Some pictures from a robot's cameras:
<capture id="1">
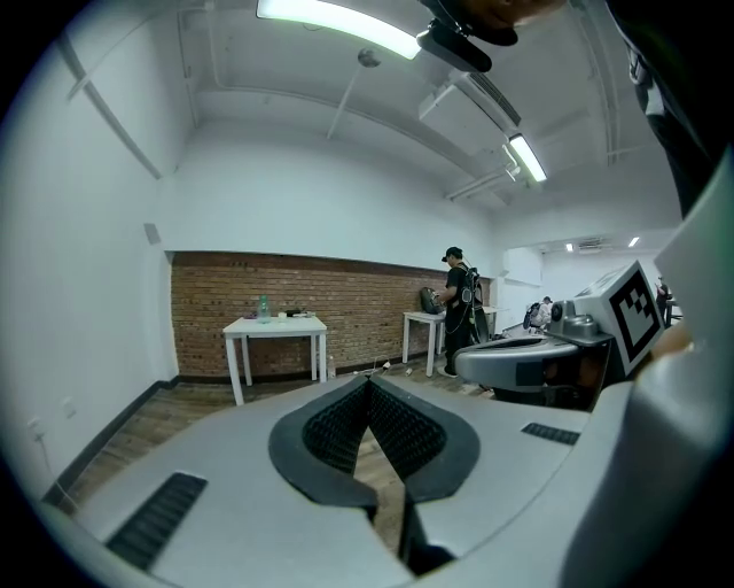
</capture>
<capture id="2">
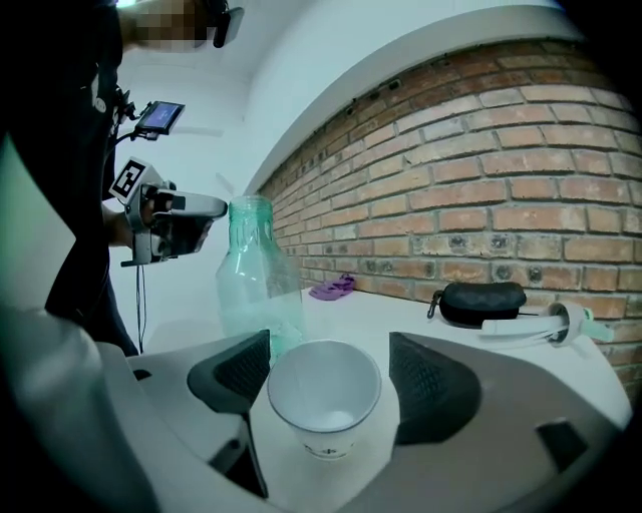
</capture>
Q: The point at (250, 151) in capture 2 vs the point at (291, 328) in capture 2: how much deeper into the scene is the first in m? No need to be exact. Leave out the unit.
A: 0.7
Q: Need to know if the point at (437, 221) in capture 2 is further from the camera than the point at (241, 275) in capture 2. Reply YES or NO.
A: YES
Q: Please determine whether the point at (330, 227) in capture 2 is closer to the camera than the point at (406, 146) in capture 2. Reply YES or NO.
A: NO
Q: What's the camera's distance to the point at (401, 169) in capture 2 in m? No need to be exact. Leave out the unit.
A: 0.4
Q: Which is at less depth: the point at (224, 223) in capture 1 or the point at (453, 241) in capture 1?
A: point at (224, 223) in capture 1
